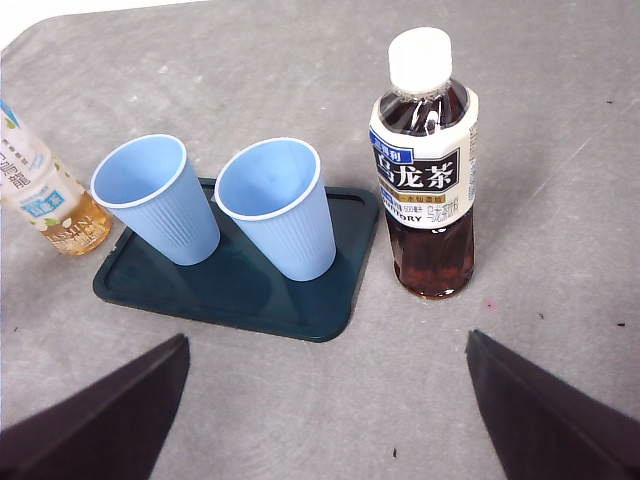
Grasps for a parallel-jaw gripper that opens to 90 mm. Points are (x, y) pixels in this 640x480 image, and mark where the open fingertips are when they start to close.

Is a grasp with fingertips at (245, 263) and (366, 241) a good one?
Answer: No

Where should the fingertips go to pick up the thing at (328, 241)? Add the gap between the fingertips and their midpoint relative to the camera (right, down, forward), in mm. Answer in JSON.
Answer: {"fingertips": [[223, 218], [333, 205]], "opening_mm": 90, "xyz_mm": [-39, -20, 353]}

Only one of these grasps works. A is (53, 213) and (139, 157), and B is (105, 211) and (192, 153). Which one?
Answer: B

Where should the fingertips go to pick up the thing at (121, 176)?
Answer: [[110, 220], [199, 161]]

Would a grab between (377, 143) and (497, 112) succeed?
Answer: No

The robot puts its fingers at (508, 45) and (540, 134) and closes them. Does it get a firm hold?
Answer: No

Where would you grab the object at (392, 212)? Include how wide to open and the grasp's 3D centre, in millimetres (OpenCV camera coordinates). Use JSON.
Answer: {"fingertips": [[348, 115], [506, 97]], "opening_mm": 82, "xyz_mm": [51, -70, 241]}

